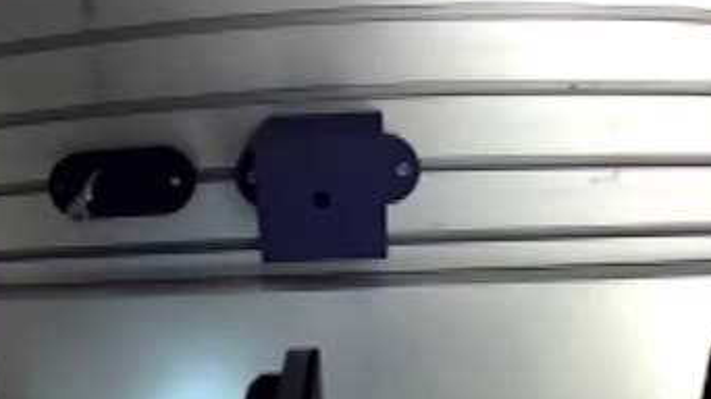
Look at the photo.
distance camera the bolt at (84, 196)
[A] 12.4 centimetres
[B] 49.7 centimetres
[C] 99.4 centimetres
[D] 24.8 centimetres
B
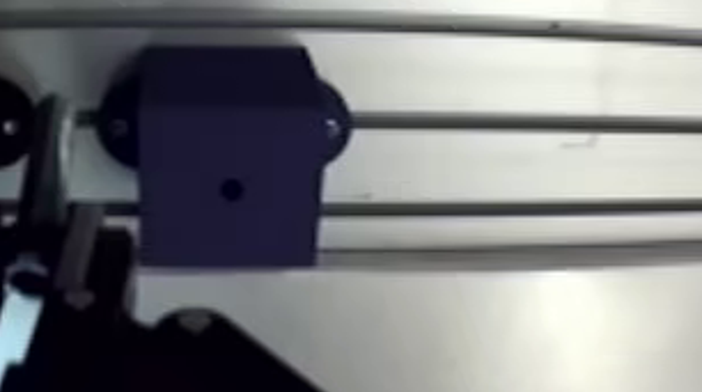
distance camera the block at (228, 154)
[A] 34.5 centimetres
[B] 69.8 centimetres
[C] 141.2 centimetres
A
